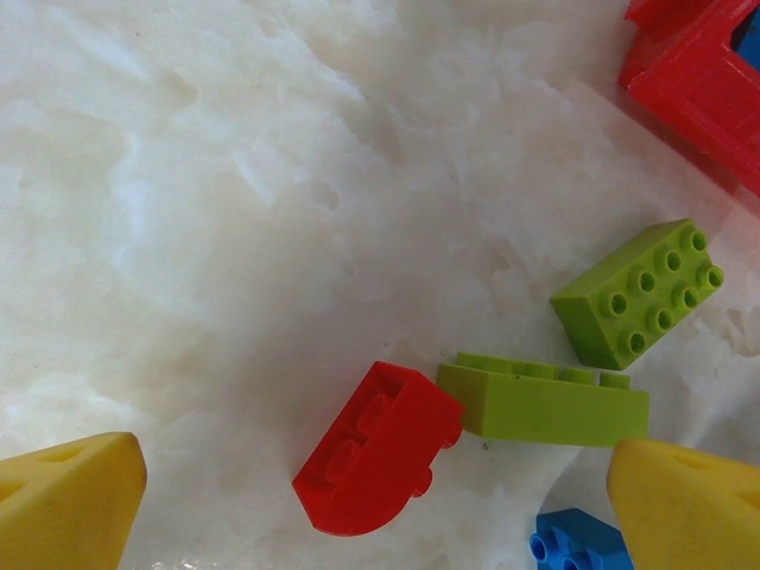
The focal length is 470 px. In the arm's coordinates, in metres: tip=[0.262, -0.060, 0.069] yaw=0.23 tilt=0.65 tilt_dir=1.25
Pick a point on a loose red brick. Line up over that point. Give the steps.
Loose red brick: pixel (375, 444)
Spot straight below the gripper: (307, 411)
Offset right in the image ≈ 0.011 m
Offset up in the image ≈ -0.005 m
Image right, in the arm's axes = (cos(yaw), sin(yaw)) = (cos(0.23), sin(0.23)) = (0.974, 0.228)
Image up, in the arm's axes = (-sin(yaw), cos(yaw)) = (-0.228, 0.974)
Move = offset right * image right + offset up * image up = 0.011 * (0.974, 0.228) + (-0.005) * (-0.228, 0.974) = (0.012, -0.002) m
Target = tip + move = (0.262, -0.060) + (0.012, -0.002) = (0.274, -0.062) m
Distance to move = sqrt(0.012^2 + (-0.002)^2) = 0.012 m
Lined up already (within 0.02 m)? 0.012 < 0.02, so yes
